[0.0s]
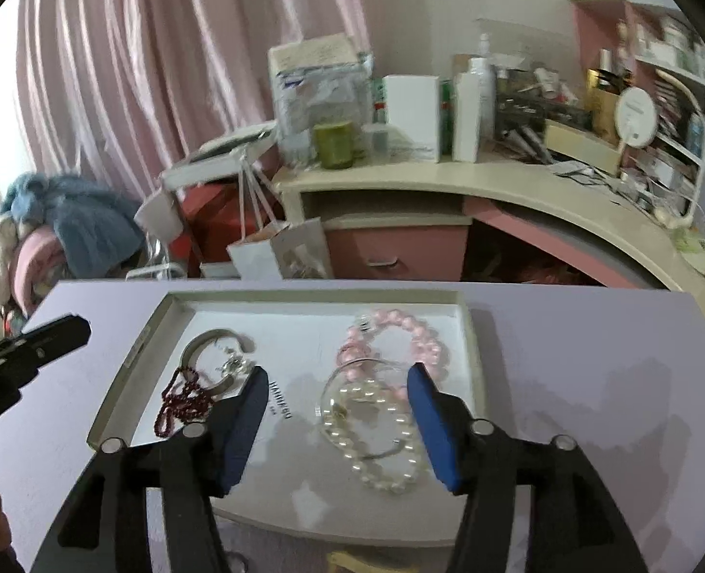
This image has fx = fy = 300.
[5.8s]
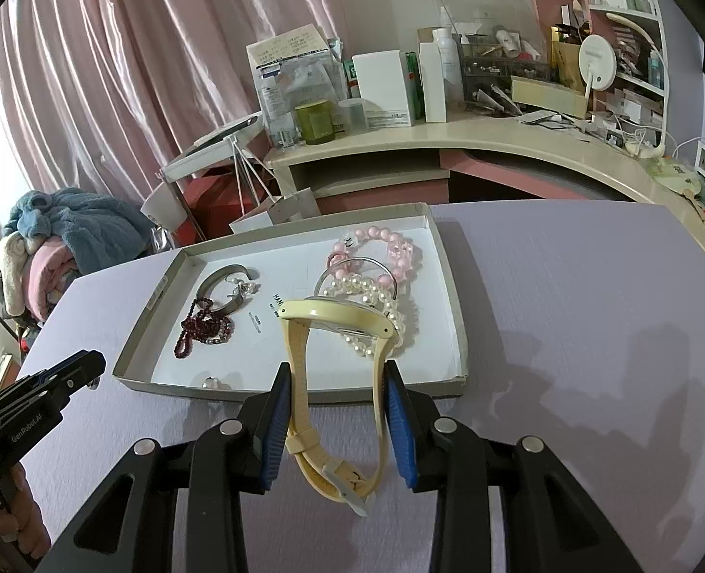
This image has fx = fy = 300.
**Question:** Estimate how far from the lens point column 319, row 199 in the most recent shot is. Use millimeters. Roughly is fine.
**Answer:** 653 mm.

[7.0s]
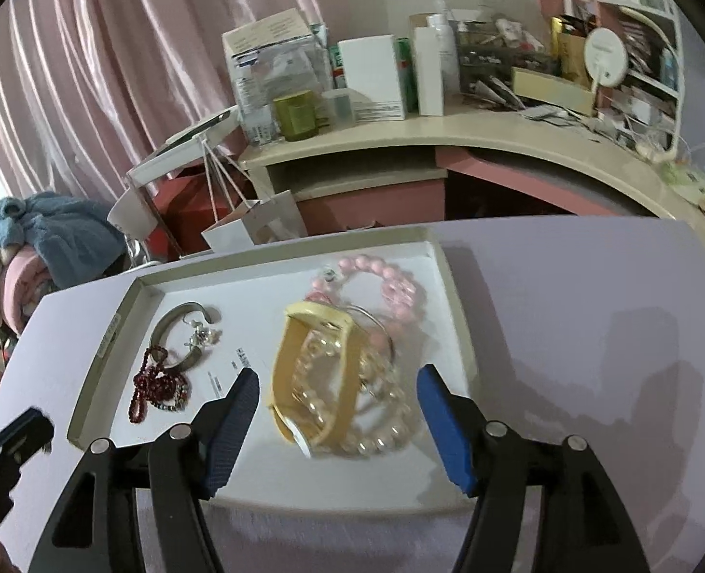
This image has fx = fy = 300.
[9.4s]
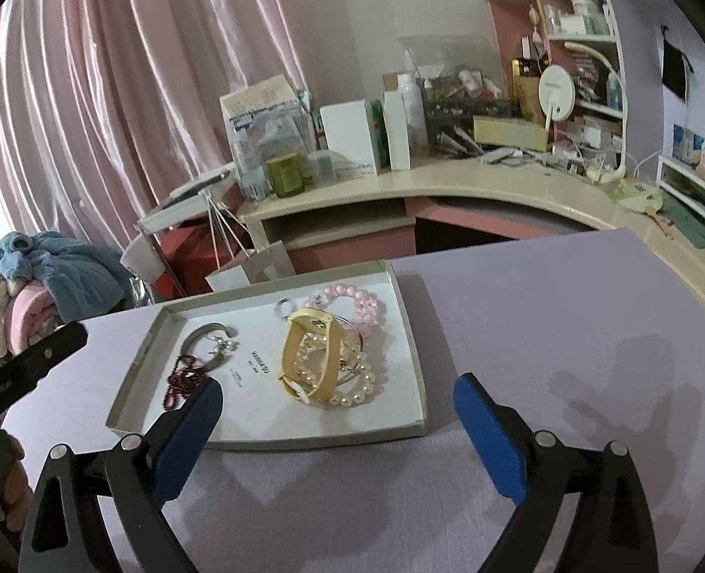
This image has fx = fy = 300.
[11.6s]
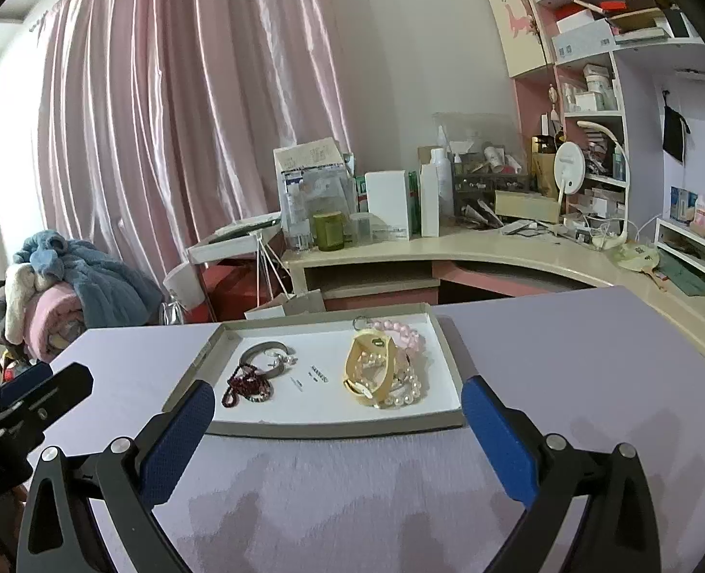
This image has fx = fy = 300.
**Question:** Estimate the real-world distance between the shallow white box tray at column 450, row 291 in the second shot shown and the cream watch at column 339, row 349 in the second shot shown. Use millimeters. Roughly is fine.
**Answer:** 90 mm.

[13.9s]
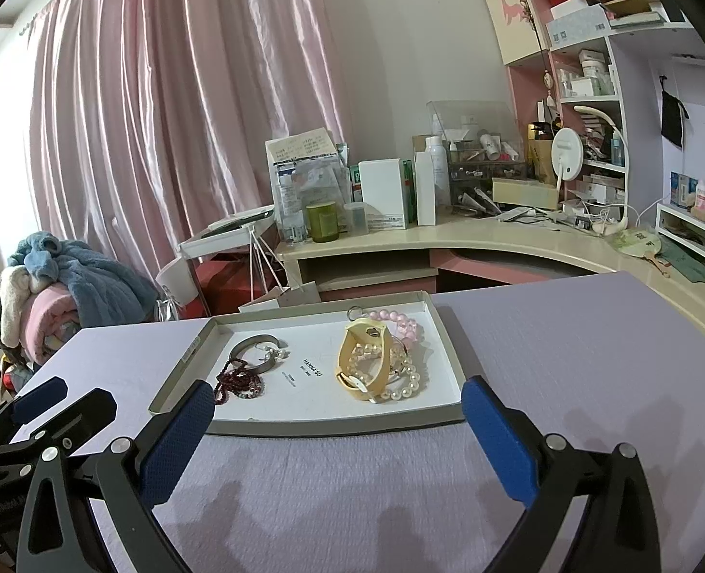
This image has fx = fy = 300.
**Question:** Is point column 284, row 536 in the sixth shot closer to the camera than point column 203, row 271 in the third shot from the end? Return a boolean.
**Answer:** True

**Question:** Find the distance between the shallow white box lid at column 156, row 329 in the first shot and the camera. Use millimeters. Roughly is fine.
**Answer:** 253 mm.

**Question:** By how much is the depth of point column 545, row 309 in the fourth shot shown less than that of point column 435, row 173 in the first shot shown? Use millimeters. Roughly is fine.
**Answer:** 283 mm.

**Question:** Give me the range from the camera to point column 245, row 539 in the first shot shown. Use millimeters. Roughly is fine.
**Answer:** 127 mm.

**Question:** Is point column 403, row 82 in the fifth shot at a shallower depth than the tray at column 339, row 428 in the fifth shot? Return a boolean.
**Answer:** False

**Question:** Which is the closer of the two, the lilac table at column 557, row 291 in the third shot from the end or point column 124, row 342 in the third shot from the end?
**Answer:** The lilac table at column 557, row 291 in the third shot from the end.

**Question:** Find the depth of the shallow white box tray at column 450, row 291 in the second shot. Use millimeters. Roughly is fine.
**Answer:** 205 mm.

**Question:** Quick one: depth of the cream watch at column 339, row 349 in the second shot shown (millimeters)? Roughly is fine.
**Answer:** 212 mm.

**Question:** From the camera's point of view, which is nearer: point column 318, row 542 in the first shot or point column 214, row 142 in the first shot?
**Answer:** Point column 318, row 542 in the first shot.

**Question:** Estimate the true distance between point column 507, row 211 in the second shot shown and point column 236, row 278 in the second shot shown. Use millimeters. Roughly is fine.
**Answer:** 306 mm.

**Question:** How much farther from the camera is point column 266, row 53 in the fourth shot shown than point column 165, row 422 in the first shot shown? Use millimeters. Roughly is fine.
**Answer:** 515 mm.

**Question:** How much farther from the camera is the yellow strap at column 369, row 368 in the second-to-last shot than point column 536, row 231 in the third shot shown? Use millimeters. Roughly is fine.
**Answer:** 87 mm.

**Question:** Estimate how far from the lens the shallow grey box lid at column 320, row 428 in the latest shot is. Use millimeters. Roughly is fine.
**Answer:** 213 mm.

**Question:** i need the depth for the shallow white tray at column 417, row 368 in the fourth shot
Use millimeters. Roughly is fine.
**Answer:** 212 mm.

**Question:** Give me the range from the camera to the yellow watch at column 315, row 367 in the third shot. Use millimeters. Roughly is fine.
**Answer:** 180 mm.

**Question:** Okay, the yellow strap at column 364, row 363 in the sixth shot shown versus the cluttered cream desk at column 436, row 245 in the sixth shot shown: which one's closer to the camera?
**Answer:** The yellow strap.

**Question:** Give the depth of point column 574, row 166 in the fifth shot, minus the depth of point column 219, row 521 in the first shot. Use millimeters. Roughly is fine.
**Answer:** 517 mm.

